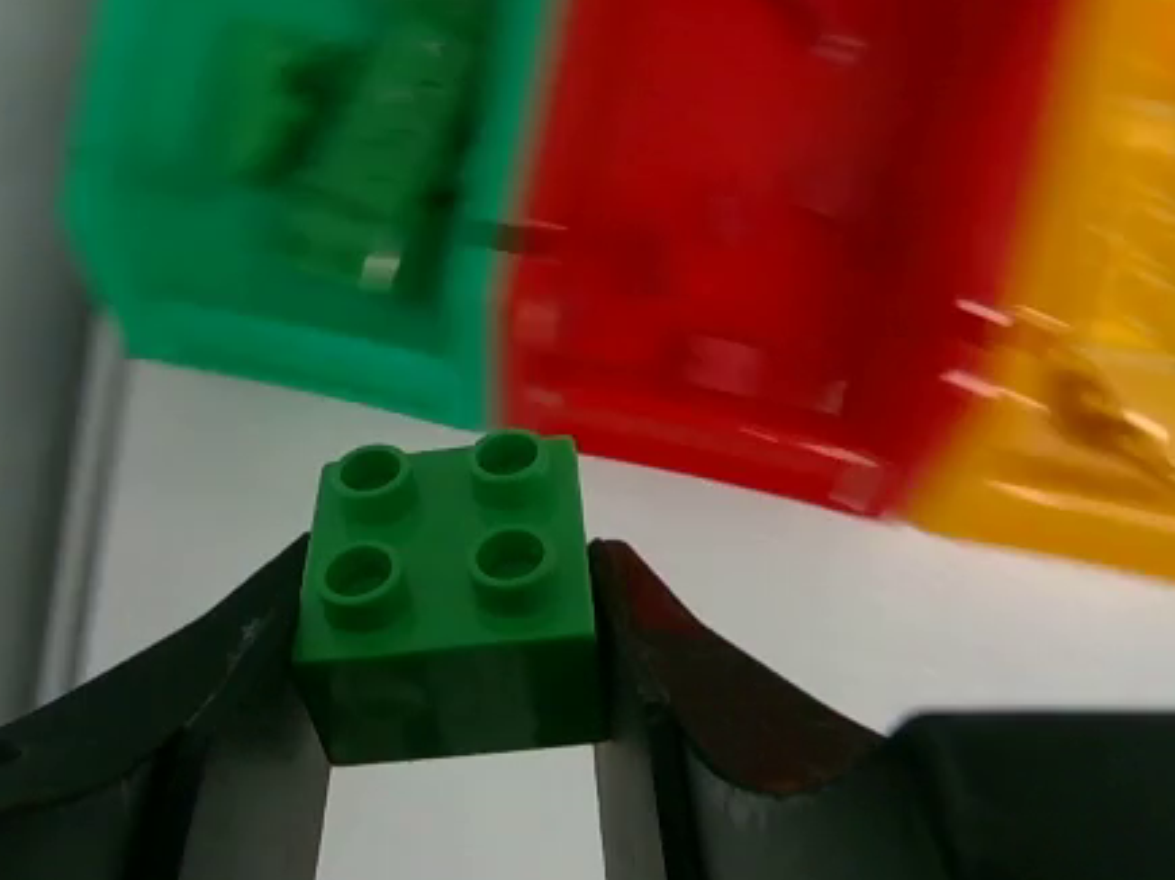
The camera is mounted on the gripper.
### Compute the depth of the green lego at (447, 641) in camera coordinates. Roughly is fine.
106 mm

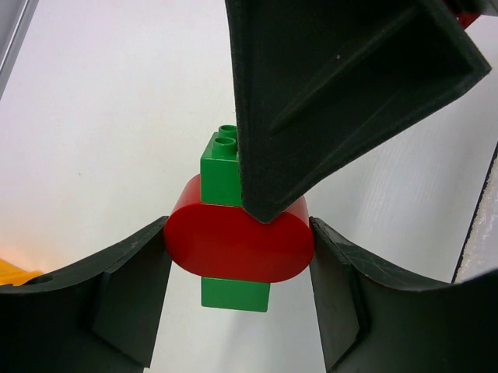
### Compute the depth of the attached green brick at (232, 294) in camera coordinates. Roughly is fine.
138 mm

